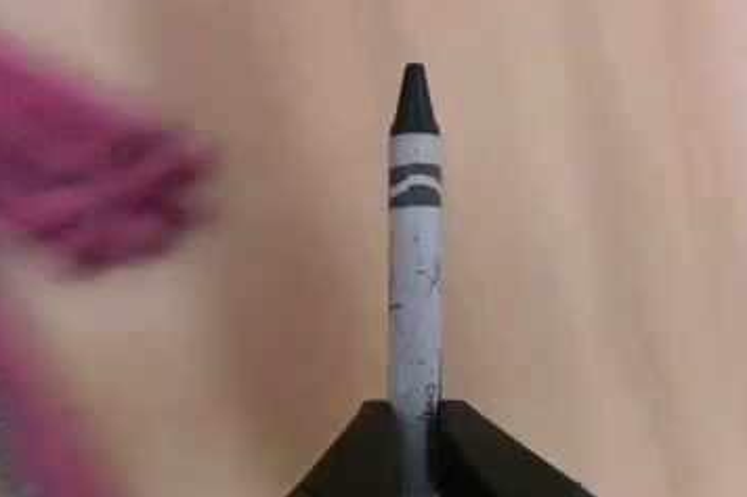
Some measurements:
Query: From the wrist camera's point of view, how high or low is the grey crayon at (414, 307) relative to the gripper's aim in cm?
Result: up by 2.0 cm
